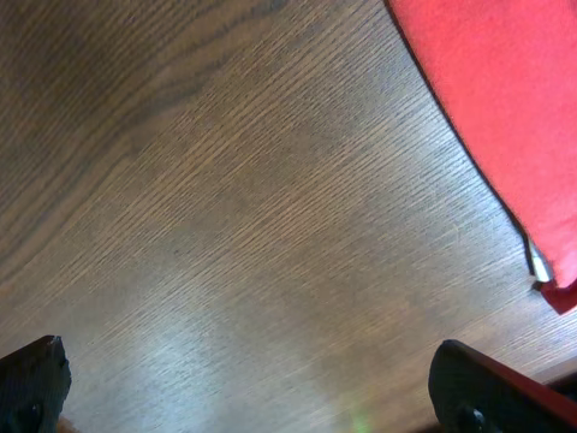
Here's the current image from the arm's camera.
> Please tell me the depth of the point at [63, 73] as seen from the camera. Measure in centimetres.
In this image, the depth of the point at [63, 73] is roughly 16.8 cm.
> How far away from the viewer does the point at [344, 120] sit in centimetres?
The camera sees the point at [344, 120] at a depth of 18.9 cm.
> From the viewpoint of this shot, is the point at [40, 150] under 10 cm away?
No.
> With the point at [65, 175] as zero, what's the depth of the point at [278, 304] in centimetres?
The depth offset of the point at [278, 304] relative to the point at [65, 175] is 5.3 cm.
> Estimate how far from the lens the point at [452, 170] is. Measure in centimetres.
The distance from the camera to the point at [452, 170] comes out to 20.6 cm.
> Give the depth of the point at [444, 353] relative to the camera. Measure in centimetres.
From where the picture was taken, the point at [444, 353] is about 9.4 cm away.
> What's the spatial distance between the point at [278, 304] and the point at [344, 120] in centimetres?
The point at [344, 120] lies at a distance from the point at [278, 304] of about 12.0 cm.
